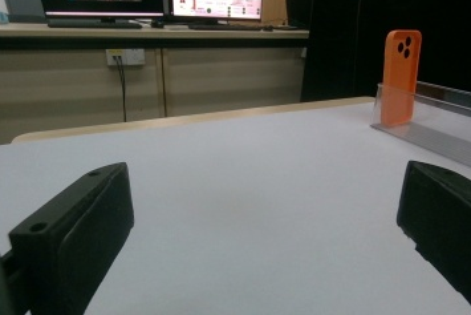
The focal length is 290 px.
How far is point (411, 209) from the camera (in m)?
0.089
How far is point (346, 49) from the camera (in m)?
1.403
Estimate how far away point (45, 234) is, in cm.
5.5
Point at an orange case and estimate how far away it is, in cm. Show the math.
Position in the image: (402, 44)
Edges: (396, 123), (404, 31)
Apparent size = sqrt((404 - 396)^2 + (123 - 31)^2) = 92 px
Physical size ≈ 14.7 cm
Depth = focal length * physical size / apparent size = 290 * 14.7 / 92 = 46.3 cm
